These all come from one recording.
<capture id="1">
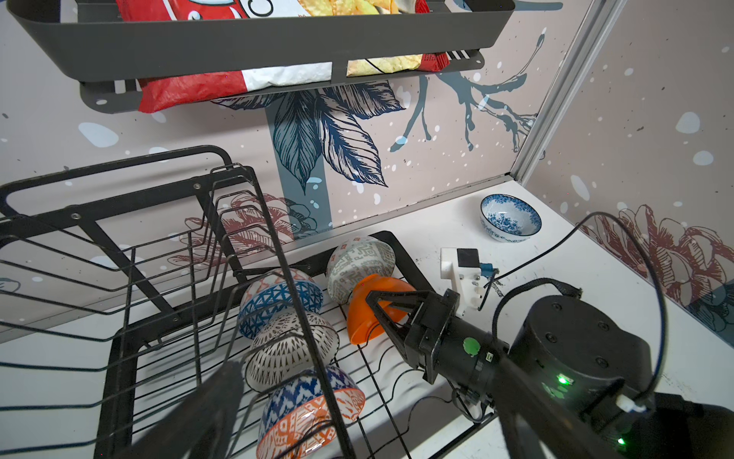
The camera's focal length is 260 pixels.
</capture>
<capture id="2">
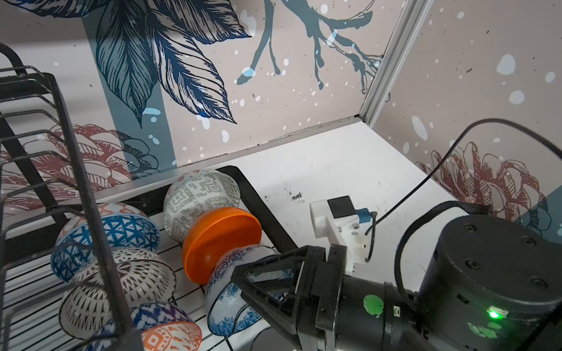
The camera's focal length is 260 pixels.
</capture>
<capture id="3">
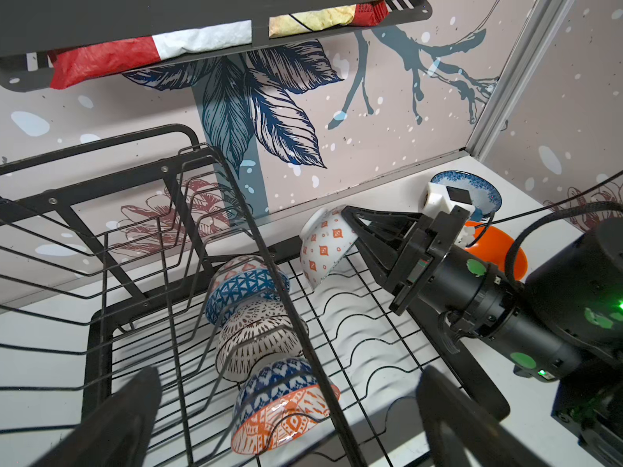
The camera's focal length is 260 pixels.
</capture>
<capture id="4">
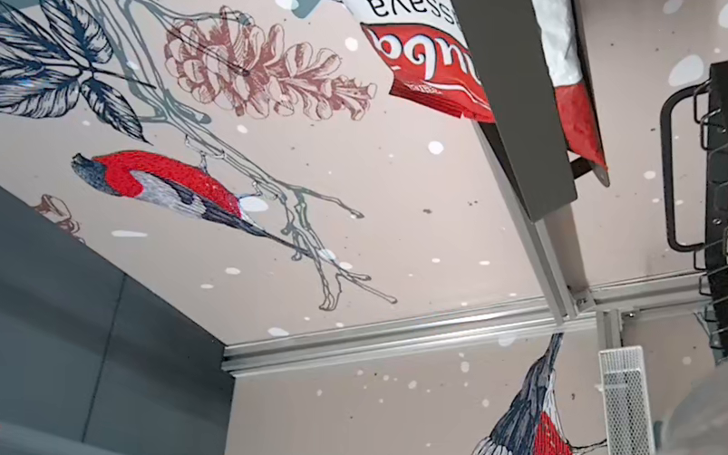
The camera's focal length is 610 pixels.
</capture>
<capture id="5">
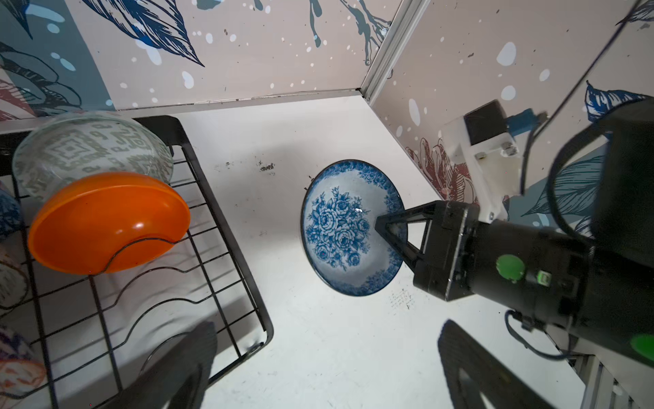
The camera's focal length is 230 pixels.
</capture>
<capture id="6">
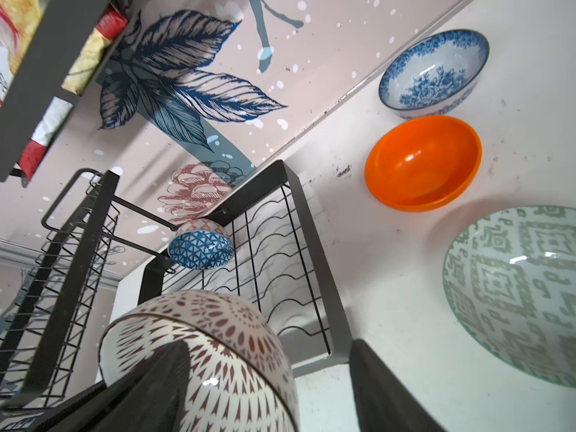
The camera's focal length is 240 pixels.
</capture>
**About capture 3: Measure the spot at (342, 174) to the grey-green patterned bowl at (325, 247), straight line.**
350mm

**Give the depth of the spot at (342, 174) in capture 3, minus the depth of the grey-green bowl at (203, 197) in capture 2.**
179mm

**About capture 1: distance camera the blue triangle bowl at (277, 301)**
327mm

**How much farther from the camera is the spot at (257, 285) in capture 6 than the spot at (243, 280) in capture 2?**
155mm

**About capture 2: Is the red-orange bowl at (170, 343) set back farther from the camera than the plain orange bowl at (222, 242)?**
No

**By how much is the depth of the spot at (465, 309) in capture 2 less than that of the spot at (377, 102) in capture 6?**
283mm

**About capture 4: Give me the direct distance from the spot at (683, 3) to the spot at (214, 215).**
534mm

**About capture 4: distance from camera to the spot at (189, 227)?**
785mm

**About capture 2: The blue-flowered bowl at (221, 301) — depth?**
275mm

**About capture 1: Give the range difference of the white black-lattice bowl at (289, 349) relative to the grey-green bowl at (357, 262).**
-145mm

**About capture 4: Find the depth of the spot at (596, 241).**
714mm

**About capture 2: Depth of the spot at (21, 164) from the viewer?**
250mm

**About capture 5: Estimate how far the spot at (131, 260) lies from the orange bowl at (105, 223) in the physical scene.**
50mm

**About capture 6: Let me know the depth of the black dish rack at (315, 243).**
314mm

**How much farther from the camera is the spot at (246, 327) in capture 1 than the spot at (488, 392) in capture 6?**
109mm

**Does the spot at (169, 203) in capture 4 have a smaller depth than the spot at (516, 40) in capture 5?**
No

